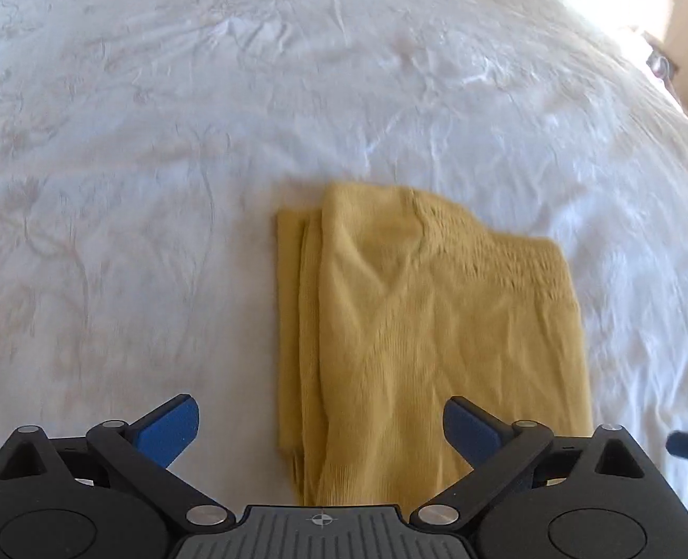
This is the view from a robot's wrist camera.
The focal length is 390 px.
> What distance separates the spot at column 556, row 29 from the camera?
72.5 cm
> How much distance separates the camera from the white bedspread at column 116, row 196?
22.2 cm
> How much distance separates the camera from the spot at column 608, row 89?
61.4 cm
